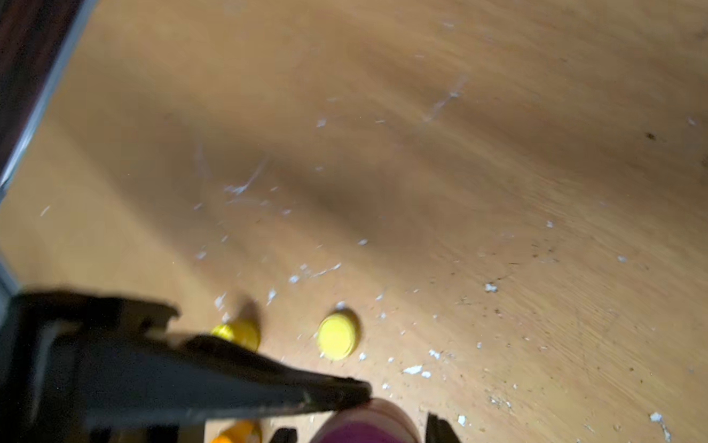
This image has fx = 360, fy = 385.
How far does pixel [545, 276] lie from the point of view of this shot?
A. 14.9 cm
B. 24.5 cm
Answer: B. 24.5 cm
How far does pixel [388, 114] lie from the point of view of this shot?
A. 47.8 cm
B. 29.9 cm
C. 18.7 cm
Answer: B. 29.9 cm
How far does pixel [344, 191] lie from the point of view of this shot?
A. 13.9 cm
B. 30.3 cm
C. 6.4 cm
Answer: B. 30.3 cm
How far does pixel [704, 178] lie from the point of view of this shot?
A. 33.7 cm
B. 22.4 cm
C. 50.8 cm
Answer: B. 22.4 cm
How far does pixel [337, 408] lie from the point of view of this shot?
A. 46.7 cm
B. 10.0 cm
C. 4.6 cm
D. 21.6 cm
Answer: B. 10.0 cm
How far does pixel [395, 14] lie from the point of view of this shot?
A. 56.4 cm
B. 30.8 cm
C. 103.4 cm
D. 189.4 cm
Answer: B. 30.8 cm
